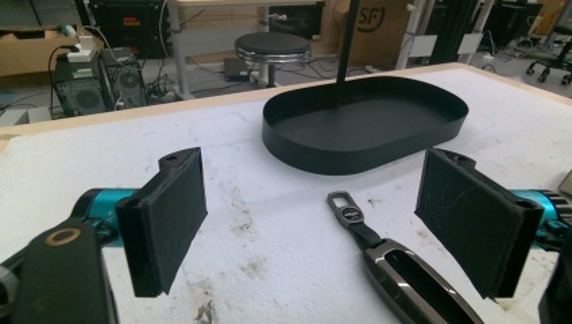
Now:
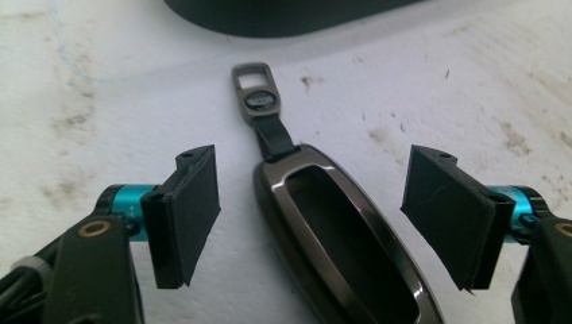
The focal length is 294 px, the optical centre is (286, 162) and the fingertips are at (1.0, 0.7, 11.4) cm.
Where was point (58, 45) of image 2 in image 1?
[218, 182]
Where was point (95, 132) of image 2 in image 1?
[257, 234]
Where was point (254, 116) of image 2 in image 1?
[350, 223]
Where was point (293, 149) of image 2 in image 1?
[381, 240]
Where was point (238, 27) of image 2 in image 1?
[323, 169]
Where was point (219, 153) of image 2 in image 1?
[332, 245]
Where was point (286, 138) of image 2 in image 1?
[375, 235]
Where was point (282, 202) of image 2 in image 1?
[384, 267]
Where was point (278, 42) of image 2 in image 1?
[347, 177]
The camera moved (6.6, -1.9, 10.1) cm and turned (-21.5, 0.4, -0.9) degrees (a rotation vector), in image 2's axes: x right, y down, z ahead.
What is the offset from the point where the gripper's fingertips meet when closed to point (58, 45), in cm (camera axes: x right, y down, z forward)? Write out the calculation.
Same point in image 1: (218, 182)
Lens distortion: small
With the camera's turn undone = (218, 182) rotated by (21.5, -0.4, 0.9) degrees = (213, 67)
Shift in x = 213 − 58 = 155 px
Pixels from centre = 213 − 286 = -73 px
Depth = (focal length × move right − pixels from centre × move ahead) ÷ shift = (294 × 6.6 − (-73) × 10.1) ÷ 155 = (1940.4 − (-737.3)) ÷ 155 = 2677.7 ÷ 155 = 17.3 cm
Right of the camera ≈ -13.6 cm
Down from the camera ≈ -7.0 cm
From the fingertips = (right, down, depth) − fingertips = (-13.6, -7.0, 17.3) − (1.0, 0.7, 11.4) = (-14.6, -7.7, 5.9) cm
Between the fingers? no
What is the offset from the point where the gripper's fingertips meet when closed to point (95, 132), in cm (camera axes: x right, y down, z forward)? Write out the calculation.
Same point in image 1: (257, 234)
Lens distortion: small
With the camera's turn undone = (257, 234) rotated by (21.5, -0.4, 0.9) degrees = (255, 122)
Shift in x = 255 − 95 = 160 px
Pixels from centre = 255 − 286 = -31 px
Depth = (focal length × move right − pixels from centre × move ahead) ÷ shift = (294 × 6.6 − (-31) × 10.1) ÷ 160 = (1940.4 − (-313.1)) ÷ 160 = 2253.5 ÷ 160 = 14.1 cm
Right of the camera = (x − centre x) × depth ÷ focal length = (95 − 286) × 14.1 ÷ 294 = -9.2 cm
Down from the camera = (y − centre y) × depth ÷ focal length = (132 − 162) × 14.1 ÷ 294 = -1.4 cm
From the fingertips = (right, down, depth) − fingertips = (-9.2, -1.4, 14.1) − (1.0, 0.7, 11.4) = (-10.2, -2.1, 2.7) cm
Between the fingers? no
